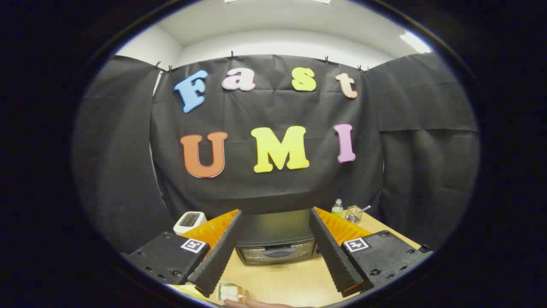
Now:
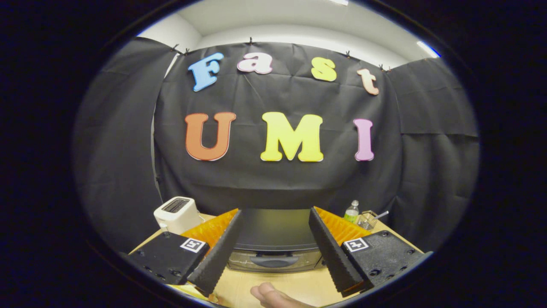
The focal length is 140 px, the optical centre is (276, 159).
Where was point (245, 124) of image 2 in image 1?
[237, 141]
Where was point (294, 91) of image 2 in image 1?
[277, 105]
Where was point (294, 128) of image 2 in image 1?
[280, 141]
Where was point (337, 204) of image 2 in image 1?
[326, 203]
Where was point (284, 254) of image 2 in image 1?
[284, 246]
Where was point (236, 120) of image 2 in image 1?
[228, 139]
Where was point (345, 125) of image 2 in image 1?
[326, 132]
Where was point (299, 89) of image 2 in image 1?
[282, 102]
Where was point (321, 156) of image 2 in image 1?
[307, 162]
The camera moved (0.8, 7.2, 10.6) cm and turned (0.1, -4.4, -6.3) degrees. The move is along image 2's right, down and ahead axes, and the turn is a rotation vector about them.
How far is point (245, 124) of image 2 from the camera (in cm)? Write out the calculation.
Match in image 1: (237, 141)
Lens distortion: too large to triangulate
Estimated depth ≈ 70.7 cm
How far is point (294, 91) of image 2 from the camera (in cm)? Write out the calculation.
Match in image 1: (277, 105)
Lens distortion: too large to triangulate
Estimated depth ≈ 74.0 cm
